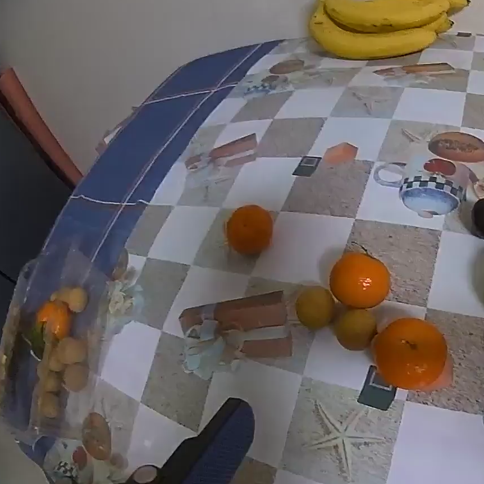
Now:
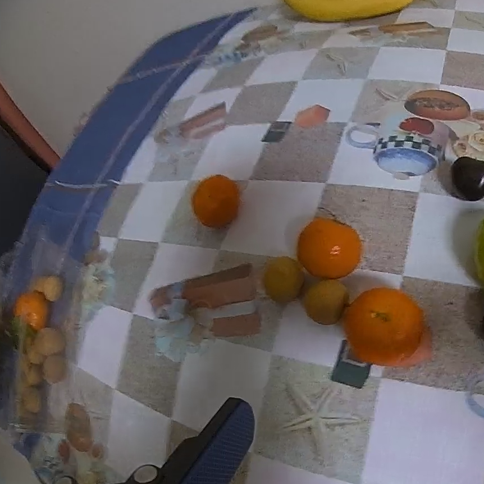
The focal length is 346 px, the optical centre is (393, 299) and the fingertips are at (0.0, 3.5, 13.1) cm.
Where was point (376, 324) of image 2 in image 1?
[403, 351]
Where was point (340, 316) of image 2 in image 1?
[369, 343]
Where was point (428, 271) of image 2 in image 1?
[450, 304]
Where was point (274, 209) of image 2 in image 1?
[306, 241]
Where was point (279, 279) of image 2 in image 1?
[312, 307]
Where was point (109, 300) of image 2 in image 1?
[137, 316]
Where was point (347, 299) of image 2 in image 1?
[376, 328]
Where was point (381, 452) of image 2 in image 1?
[403, 470]
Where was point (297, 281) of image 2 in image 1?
[330, 309]
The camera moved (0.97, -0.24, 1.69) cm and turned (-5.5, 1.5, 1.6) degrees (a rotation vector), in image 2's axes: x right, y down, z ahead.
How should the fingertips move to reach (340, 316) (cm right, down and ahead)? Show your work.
Same point in image 1: (369, 343)
Lens distortion: small
With the camera's turn undone = (369, 343) rotated by (5.5, -1.5, -1.6) degrees = (361, 310)
Parallax in x = 361 − 340 = 21 px
Pixels from centre = 361 − 393 = -32 px
Depth = (focal length × move right − pixels from centre × move ahead) / parallax = (346 × 0.97 − (-32) × 1.69) / 21 = (335.62 − (-54.08)) / 21 = 389.7 / 21 = 18.6 cm
Right of the camera = (x − centre x) × depth / focal length = (340 − 393) × 18.6 / 346 = -2.8 cm
Down from the camera = (y − centre y) × depth / focal length = (316 − 299) × 18.6 / 346 = 0.9 cm
Offset = (right, down, depth) − fingertips = (-2.8, 0.9, 18.6) − (0.0, 3.5, 13.1) = (-2.8, -2.6, 5.5) cm
If I closed now, would that point be between the fingertips? no
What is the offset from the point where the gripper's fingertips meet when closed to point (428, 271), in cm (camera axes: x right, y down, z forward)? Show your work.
Same point in image 1: (450, 304)
Lens distortion: small
With the camera's turn undone = (450, 304) rotated by (5.5, -1.5, -1.6) degrees = (441, 269)
Parallax in x = 441 − 428 = 13 px
Pixels from centre = 441 − 393 = 48 px
Depth = (focal length × move right − pixels from centre × move ahead) / parallax = (346 × 0.97 − 48 × 1.69) / 13 = (335.62 − 81.12) / 13 = 254.5 / 13 = 19.6 cm
Right of the camera = (x − centre x) × depth / focal length = (428 − 393) × 19.6 / 346 = 2.0 cm
Down from the camera = (y − centre y) × depth / focal length = (271 − 299) × 19.6 / 346 = -1.6 cm
Offset = (right, down, depth) − fingertips = (2.0, -1.6, 19.6) − (0.0, 3.5, 13.1) = (2.0, -5.1, 6.5) cm
If I closed now, would that point be between the fingertips? no
